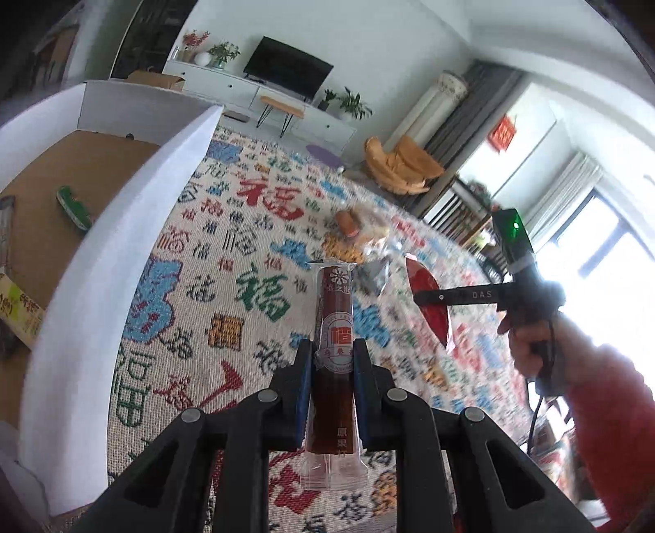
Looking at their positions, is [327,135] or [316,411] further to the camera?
[327,135]

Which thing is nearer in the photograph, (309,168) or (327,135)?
(309,168)

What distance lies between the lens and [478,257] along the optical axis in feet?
3.462

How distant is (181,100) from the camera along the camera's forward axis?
30.6 centimetres

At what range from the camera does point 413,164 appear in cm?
236.1

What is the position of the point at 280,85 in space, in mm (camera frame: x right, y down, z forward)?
(-528, -2034, 2281)

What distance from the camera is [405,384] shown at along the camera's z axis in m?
0.286

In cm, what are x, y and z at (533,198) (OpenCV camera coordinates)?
(289.9, -103.3, 262.3)

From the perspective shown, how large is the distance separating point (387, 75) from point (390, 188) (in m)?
1.586

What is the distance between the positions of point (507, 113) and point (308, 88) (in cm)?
216.8

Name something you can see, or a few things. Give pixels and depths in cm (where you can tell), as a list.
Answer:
- red packet [435,320]
- clear wrapper [335,304]
- green packet [73,209]
- open white-walled cardboard box [135,230]: 15.0 cm

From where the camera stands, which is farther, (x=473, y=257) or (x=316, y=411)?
(x=473, y=257)

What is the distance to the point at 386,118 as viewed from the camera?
8.703 ft

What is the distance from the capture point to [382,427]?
6.5 centimetres

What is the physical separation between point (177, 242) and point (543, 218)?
155.84 inches

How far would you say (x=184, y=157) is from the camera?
235 millimetres

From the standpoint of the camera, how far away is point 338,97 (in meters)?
2.452

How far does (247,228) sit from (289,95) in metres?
2.773
